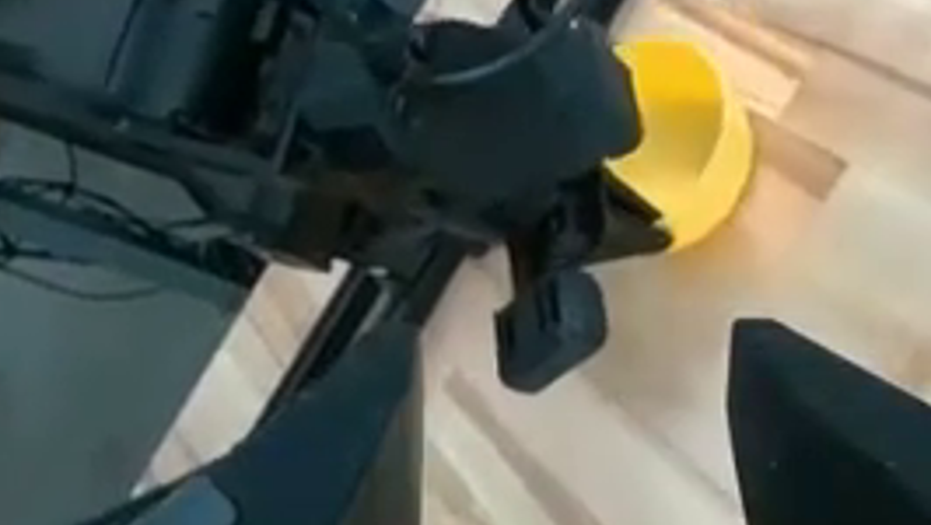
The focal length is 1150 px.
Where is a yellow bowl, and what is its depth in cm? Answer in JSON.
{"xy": [687, 166], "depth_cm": 61.7}
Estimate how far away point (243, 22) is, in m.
0.43
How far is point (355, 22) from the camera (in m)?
0.41
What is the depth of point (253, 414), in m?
0.82
